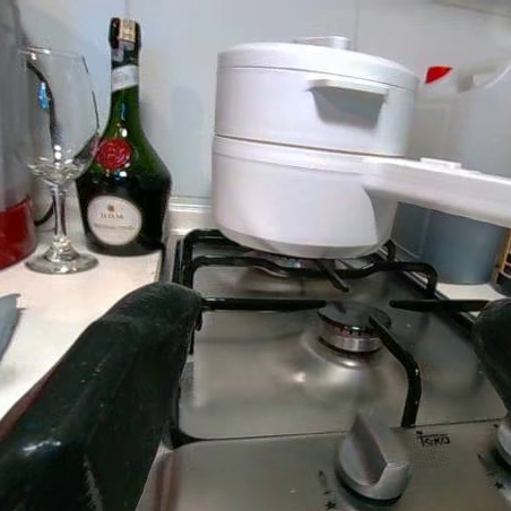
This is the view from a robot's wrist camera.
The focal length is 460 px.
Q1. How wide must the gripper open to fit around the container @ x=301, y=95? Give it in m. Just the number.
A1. 0.078

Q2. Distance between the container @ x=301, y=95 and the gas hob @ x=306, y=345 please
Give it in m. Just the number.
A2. 0.197

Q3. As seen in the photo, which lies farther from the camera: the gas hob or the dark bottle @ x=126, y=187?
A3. dark bottle

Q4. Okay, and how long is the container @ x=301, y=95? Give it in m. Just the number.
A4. 0.176

